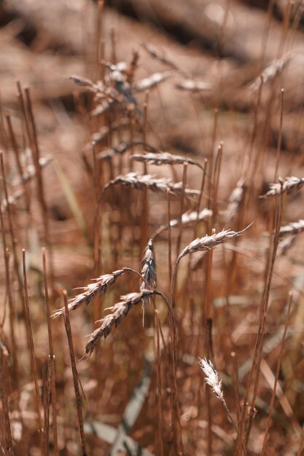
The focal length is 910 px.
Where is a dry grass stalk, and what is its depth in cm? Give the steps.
Position in the image: (32, 356)
Edge pixels: (23, 248), (44, 454)
Span in the image = √((44 − 23)² + (454 − 248)²) = 207 px
Real span ≈ 18.0 cm
Distance = focal length × real span / span in the image = 910 × 18.0 / 207 = 79.1 cm
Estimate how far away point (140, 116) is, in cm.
104.4
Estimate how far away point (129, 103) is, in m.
1.003
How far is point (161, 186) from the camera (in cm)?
90.9
